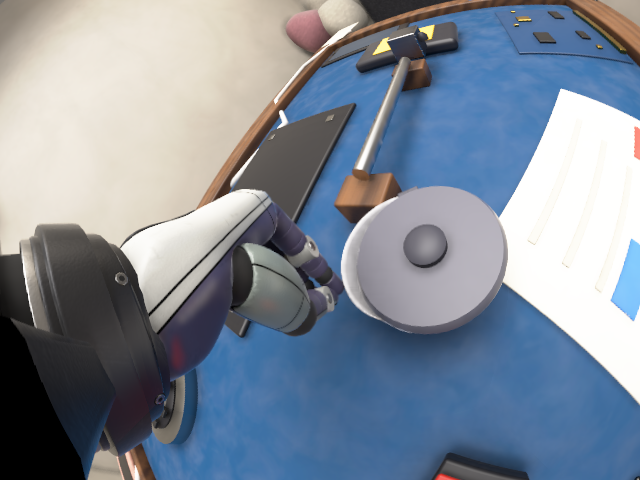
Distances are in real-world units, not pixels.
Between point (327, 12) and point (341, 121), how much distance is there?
1498mm

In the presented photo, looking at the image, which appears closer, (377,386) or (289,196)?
(377,386)

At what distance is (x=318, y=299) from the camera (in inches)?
5.20

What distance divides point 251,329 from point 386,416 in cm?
18.9

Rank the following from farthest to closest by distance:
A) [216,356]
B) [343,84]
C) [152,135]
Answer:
[152,135]
[343,84]
[216,356]

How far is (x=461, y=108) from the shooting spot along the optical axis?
245 mm

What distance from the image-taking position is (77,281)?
2.9 centimetres

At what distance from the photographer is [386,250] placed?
0.15 metres

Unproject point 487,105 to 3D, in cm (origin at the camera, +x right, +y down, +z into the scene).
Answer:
(21.0, -16.9, 22.2)

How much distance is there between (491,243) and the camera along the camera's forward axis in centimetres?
10.9

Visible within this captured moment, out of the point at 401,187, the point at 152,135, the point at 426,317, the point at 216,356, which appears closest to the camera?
the point at 426,317

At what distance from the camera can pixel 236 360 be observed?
0.870 feet

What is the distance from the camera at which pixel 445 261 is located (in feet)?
0.40

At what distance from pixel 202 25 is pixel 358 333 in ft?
5.18

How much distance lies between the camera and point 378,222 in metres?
0.16

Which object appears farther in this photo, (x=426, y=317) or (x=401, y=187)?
(x=401, y=187)

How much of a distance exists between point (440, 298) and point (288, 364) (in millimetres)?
172

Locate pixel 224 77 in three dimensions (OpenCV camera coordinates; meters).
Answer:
(-0.516, -0.879, 1.040)

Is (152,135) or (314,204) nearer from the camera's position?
(314,204)

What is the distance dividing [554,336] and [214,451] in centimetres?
37.6

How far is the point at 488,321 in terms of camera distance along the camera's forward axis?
5.47 inches

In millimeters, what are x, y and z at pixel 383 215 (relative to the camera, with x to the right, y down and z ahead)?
(44, -17, 163)

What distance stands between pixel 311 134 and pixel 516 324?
411mm
